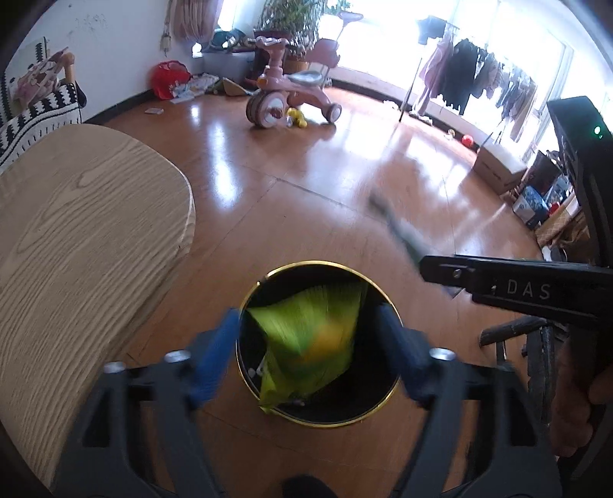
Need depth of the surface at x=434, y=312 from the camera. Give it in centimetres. Somewhere near 65.6 centimetres.
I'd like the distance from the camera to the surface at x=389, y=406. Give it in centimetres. About 45.6 centimetres.
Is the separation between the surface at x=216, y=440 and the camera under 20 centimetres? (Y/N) N
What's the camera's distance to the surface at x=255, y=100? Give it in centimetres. 102.9 centimetres or so.
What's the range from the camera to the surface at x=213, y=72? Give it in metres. I'd estimate 1.672 metres.
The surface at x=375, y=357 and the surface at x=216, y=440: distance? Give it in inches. Roughly 14.8 inches in a straight line.
